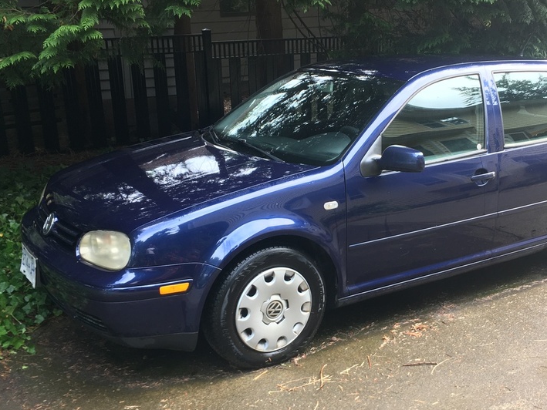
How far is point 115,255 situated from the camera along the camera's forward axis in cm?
342

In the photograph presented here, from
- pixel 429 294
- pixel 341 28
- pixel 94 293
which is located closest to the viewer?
pixel 94 293

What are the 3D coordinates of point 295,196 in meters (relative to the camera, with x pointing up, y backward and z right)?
(0.05, -3.69, 0.12)

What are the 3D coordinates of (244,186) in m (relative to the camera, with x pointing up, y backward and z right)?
(0.10, -3.67, -0.16)

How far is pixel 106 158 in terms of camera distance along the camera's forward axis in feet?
14.8

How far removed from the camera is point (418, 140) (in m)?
4.12

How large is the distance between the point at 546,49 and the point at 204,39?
3994mm

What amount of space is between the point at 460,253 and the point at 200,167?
180cm

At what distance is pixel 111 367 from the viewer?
12.6 feet

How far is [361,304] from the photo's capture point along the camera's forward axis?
465cm

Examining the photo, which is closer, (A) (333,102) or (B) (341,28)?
(A) (333,102)

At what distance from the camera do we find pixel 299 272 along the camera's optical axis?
148 inches

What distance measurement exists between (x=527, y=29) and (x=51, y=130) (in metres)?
5.43

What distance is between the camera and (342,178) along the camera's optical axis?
3.82m

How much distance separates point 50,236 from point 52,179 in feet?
1.98

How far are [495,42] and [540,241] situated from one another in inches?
142

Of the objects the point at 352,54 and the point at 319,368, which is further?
the point at 352,54

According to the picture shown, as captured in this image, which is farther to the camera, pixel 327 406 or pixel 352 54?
pixel 352 54

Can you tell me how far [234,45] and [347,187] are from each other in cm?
521

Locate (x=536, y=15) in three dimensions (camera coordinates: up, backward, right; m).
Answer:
(2.08, -7.24, 2.89)

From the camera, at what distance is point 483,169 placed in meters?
4.30

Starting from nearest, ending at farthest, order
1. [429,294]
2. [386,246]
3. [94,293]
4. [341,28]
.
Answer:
[94,293] → [386,246] → [429,294] → [341,28]

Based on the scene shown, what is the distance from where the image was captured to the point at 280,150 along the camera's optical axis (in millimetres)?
4188
